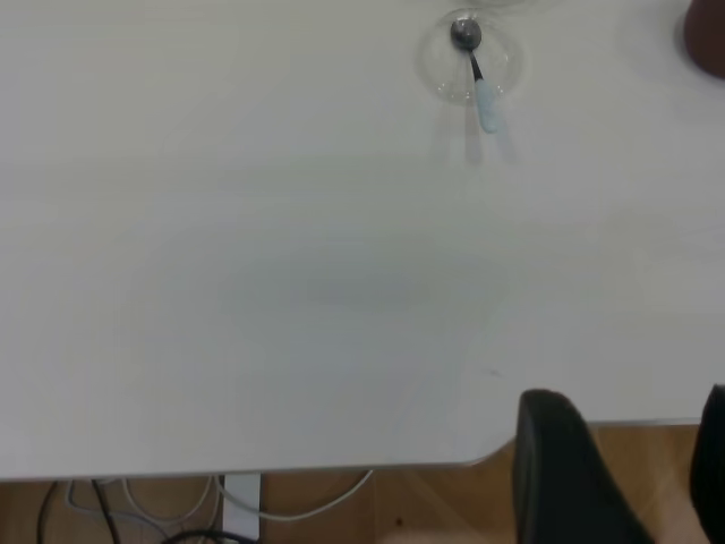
The range from the camera to the spot at (x=608, y=330) is 0.491 metres.
The segment joining the spot at (x=262, y=363) and the spot at (x=480, y=247) has a length of 0.181 metres.
The depth at the spot at (x=480, y=247) is 0.516 metres.
The picture puts the spot at (x=423, y=246) at a depth of 0.516 metres.
From the viewpoint of this photo, the spot at (x=221, y=394) is 0.475 metres away.
The distance from the spot at (x=221, y=394) to the spot at (x=8, y=306) is 0.169 metres.
In the real scene, the spot at (x=608, y=330) and the spot at (x=35, y=113) are separated by 0.472 metres, point to point.
